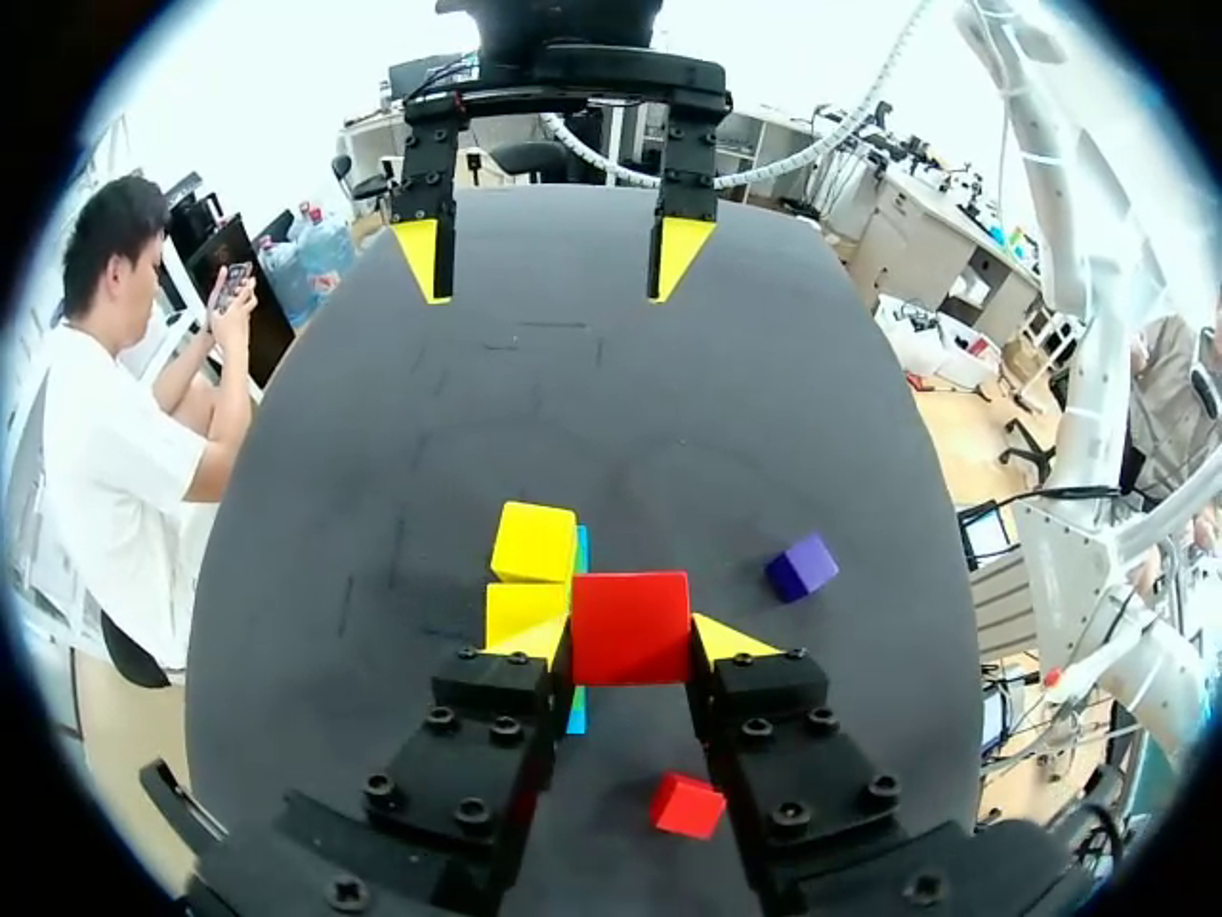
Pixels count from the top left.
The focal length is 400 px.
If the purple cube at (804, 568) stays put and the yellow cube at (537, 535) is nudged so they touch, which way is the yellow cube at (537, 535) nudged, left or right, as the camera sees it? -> right
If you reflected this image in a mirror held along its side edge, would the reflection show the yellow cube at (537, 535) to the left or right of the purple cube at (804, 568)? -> right
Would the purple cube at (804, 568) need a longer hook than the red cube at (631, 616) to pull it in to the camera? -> yes
